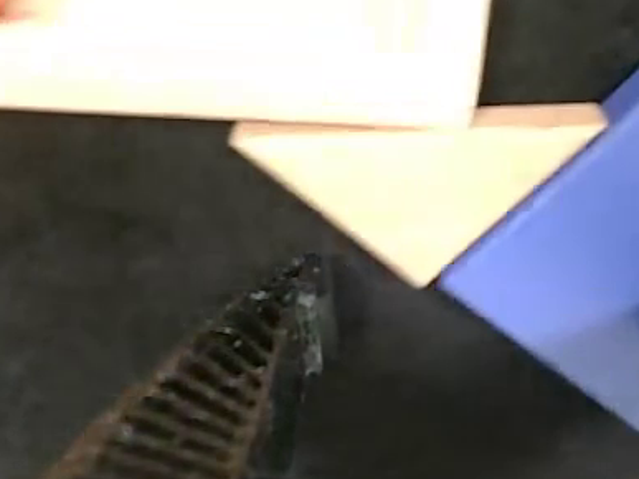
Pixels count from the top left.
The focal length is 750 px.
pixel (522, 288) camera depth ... 11.5 cm
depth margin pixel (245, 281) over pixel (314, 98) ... 2.4 cm
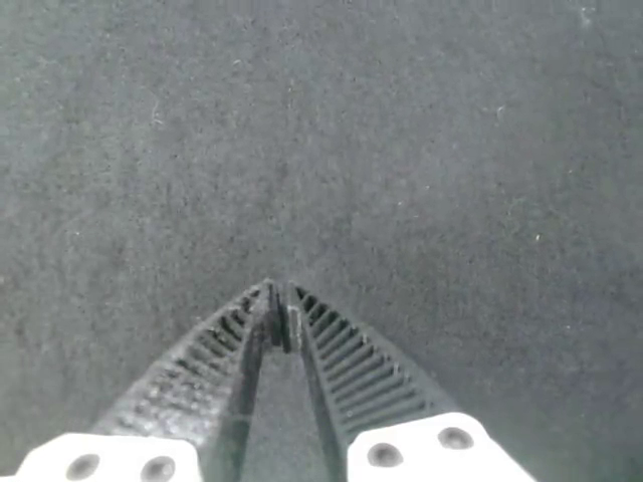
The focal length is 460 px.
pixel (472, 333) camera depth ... 15.9 cm
